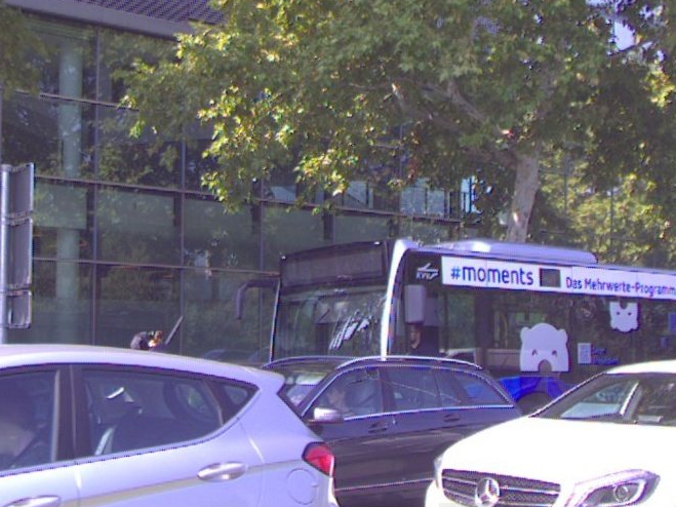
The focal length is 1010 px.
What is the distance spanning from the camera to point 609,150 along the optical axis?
24.7 m

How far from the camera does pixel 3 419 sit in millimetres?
4139

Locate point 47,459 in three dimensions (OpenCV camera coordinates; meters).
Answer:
(-1.18, 0.80, 3.95)

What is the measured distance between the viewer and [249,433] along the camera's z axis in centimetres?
465

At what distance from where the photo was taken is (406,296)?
12744mm

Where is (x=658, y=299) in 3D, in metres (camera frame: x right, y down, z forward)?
(4.73, 0.69, 16.34)

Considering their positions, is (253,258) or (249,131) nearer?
(249,131)

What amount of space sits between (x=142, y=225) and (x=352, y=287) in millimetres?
26359

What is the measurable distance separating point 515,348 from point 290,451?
978 cm

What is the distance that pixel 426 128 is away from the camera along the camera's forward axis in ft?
86.0

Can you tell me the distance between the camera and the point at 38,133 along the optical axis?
31.9 m

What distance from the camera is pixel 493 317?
49.0ft

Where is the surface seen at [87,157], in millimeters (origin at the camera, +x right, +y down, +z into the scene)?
(-9122, -3404, 36202)

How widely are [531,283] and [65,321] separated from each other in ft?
84.0

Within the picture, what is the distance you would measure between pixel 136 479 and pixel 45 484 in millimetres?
420

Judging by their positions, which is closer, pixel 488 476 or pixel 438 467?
pixel 488 476

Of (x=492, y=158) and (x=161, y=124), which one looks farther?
(x=492, y=158)

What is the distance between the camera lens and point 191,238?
35425 mm

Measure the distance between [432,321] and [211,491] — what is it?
9459mm

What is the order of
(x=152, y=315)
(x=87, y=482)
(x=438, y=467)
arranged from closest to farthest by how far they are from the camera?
1. (x=87, y=482)
2. (x=438, y=467)
3. (x=152, y=315)

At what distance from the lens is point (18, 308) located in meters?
14.1

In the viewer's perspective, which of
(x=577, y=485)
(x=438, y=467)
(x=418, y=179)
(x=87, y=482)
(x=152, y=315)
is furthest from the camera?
(x=152, y=315)

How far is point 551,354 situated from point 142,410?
390 inches
